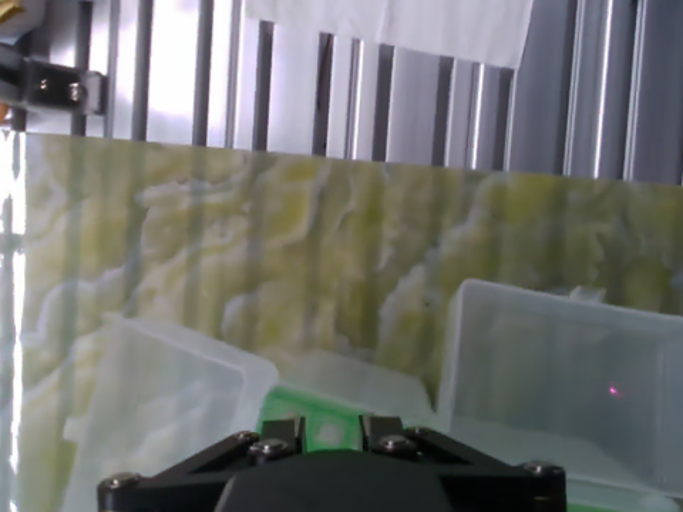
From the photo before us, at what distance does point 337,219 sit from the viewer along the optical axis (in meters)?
0.42

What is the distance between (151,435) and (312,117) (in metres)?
0.24

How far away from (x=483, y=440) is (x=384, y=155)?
0.20m

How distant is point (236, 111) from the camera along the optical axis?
42.4 centimetres

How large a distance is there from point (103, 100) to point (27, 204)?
0.278 feet

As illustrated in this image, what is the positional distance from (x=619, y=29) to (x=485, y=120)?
104 mm

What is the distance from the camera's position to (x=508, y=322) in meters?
0.42

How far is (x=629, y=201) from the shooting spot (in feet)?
1.38

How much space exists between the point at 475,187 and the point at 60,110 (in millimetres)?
270

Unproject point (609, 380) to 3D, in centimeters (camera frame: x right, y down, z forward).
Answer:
(17.6, 8.2, 42.4)

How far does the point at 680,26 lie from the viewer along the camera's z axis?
1.371ft

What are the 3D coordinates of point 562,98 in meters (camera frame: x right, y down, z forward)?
(0.145, -0.103, 0.421)

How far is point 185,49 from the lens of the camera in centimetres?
42.2

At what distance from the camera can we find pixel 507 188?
0.42 metres

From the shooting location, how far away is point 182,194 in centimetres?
42.4

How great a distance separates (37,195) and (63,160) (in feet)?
0.10

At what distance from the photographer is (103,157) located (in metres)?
0.42

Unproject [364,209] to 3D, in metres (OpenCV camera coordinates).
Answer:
(0.016, -0.031, 0.423)
